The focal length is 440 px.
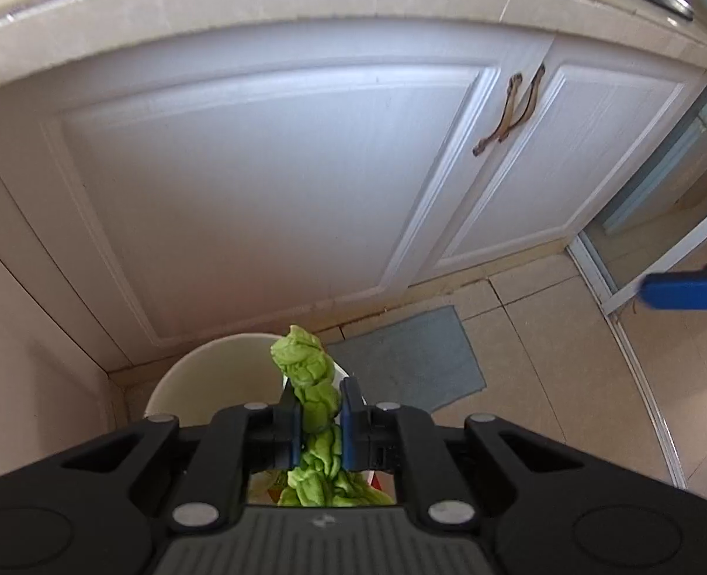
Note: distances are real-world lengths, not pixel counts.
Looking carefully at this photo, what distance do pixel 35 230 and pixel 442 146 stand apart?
49.1cm

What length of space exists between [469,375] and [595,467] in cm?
100.6

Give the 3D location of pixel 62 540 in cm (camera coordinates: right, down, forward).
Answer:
(-4.1, 3.7, 4.5)

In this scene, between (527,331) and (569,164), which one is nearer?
(569,164)

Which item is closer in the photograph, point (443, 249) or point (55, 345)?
point (55, 345)

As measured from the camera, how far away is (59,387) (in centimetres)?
48.0

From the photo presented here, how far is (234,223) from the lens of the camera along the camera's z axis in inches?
20.12

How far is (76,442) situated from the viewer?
19.08 inches

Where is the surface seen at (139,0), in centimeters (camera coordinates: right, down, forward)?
(-12.2, -16.8, 19.1)

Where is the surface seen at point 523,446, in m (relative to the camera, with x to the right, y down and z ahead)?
(0.036, 0.033, 0.083)

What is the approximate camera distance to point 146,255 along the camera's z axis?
1.626 feet

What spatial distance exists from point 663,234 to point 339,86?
1.554 metres

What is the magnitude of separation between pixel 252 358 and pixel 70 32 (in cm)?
39.7

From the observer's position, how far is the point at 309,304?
824 millimetres

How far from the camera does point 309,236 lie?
0.608 m

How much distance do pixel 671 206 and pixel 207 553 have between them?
5.882 feet

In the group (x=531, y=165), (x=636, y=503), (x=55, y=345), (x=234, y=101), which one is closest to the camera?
(x=636, y=503)

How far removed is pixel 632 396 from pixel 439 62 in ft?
3.890

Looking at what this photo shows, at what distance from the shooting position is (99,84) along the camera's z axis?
0.270m

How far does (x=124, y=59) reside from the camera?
0.261m

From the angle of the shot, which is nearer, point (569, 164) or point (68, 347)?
point (68, 347)

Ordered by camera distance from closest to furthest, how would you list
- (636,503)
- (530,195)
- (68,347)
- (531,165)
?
(636,503) → (68,347) → (531,165) → (530,195)

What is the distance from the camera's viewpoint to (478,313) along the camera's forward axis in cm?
111.1
